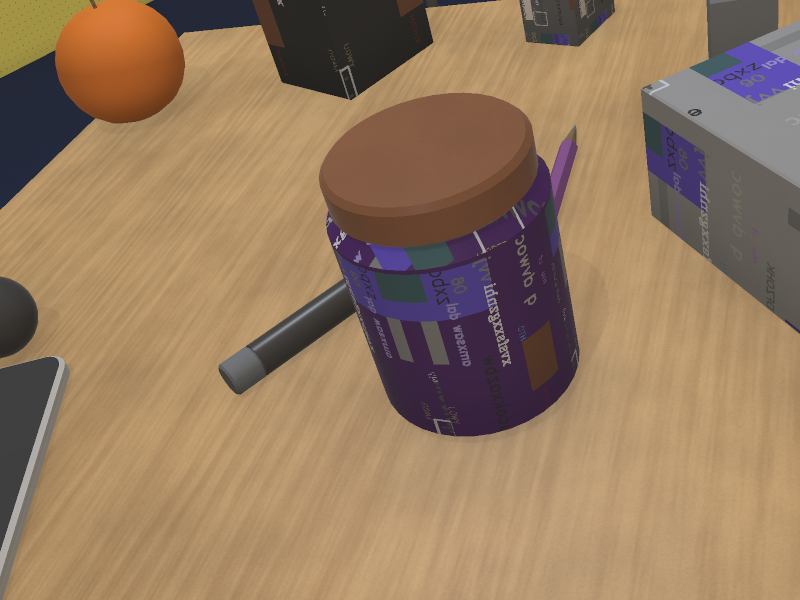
open gripper how much for the jar near column 454, row 261? Reply in plain English.
Answer: The breadth of the jar near column 454, row 261 is about 7.2 cm.
What size is the jar near column 454, row 261 along its longest edge? Reply in plain English.
Answer: Taking its longest dimension, the jar near column 454, row 261 measures about 11.9 cm.
